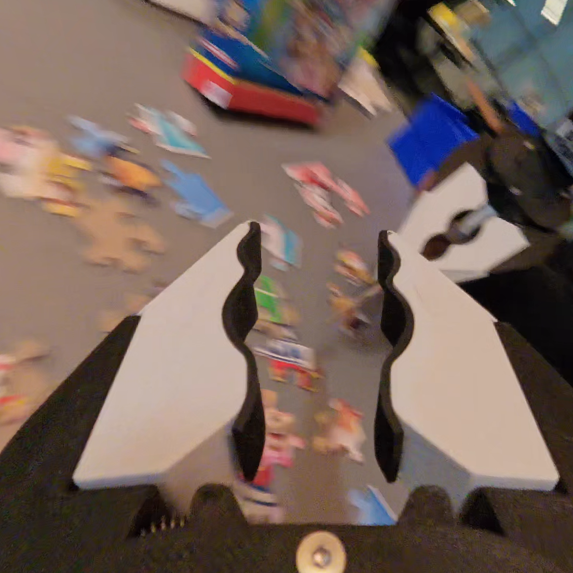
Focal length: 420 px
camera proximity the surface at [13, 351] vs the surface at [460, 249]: the surface at [13, 351]
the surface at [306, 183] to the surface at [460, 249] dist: 214 millimetres
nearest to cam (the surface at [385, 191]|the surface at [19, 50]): the surface at [19, 50]
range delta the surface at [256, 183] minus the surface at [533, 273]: -98 millimetres
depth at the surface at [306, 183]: 415 millimetres
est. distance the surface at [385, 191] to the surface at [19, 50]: 436 millimetres
